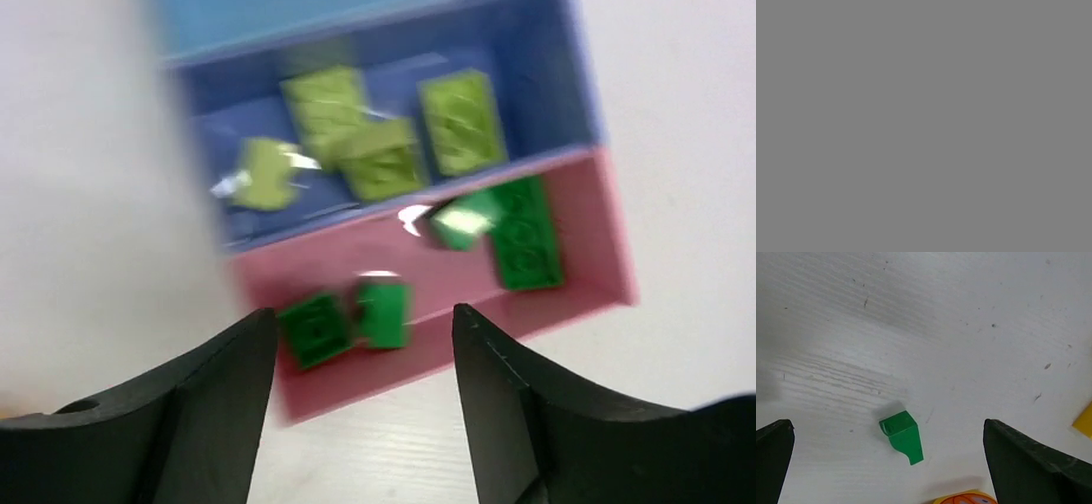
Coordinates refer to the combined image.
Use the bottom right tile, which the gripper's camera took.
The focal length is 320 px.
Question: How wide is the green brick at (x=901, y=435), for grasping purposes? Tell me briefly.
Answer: Maybe 2 centimeters.

